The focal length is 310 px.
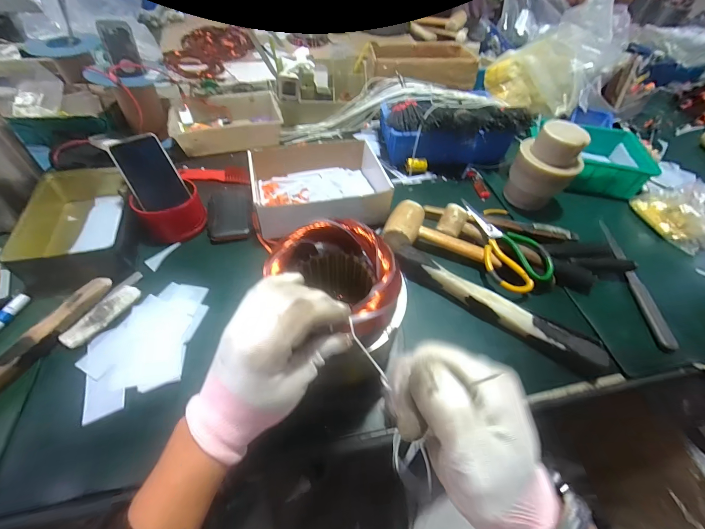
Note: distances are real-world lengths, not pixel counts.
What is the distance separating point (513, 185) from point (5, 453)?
0.860 meters

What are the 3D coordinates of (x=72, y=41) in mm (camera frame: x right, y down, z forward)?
(-692, -551, 761)

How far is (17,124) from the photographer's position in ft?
2.264

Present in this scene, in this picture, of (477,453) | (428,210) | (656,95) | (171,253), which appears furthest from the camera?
(656,95)

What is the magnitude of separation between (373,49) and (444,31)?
2.763 ft

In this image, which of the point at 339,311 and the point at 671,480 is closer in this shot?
the point at 339,311

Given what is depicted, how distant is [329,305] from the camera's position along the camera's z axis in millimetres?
245

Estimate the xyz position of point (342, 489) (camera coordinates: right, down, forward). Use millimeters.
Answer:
(-30, 687, 943)

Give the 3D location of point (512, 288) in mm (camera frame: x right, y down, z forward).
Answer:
(257, 39, 497)

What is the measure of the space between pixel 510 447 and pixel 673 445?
89.0 cm

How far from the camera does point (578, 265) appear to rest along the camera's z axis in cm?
52.2

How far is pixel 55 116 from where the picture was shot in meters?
0.682

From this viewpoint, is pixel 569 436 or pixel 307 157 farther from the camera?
pixel 569 436

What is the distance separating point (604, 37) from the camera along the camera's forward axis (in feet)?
2.757

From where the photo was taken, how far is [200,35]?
1.162m

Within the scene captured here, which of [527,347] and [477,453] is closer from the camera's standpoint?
[477,453]

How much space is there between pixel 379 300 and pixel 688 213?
0.735 meters

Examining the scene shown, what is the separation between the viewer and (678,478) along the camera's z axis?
2.244ft

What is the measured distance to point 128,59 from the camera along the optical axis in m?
0.653

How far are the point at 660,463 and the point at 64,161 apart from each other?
4.880 ft

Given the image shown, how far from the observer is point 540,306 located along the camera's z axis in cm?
54.2

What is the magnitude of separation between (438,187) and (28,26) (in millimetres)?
1409

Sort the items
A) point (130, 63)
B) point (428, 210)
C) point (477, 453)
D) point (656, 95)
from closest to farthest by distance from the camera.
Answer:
point (477, 453)
point (428, 210)
point (130, 63)
point (656, 95)
